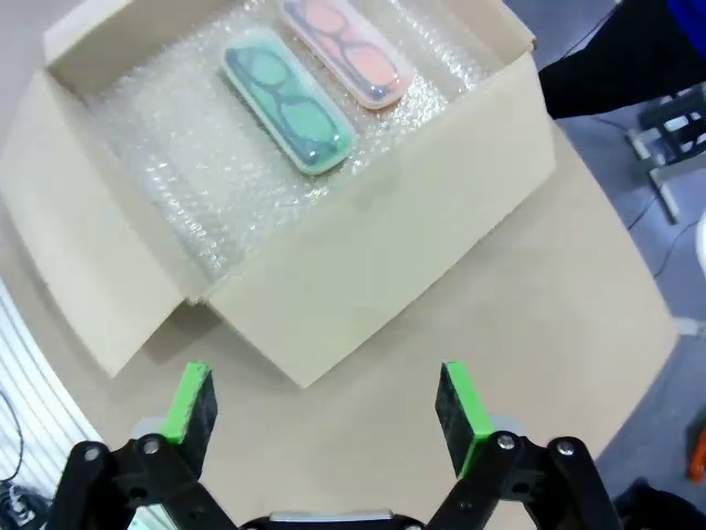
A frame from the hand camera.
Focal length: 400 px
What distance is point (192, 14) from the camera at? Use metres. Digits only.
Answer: 0.312
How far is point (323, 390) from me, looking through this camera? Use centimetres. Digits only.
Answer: 34.7
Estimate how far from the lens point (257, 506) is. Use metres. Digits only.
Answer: 0.330
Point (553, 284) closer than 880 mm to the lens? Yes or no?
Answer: Yes.
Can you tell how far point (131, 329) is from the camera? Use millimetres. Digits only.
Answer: 249
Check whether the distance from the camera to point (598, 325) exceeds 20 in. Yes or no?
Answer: No.
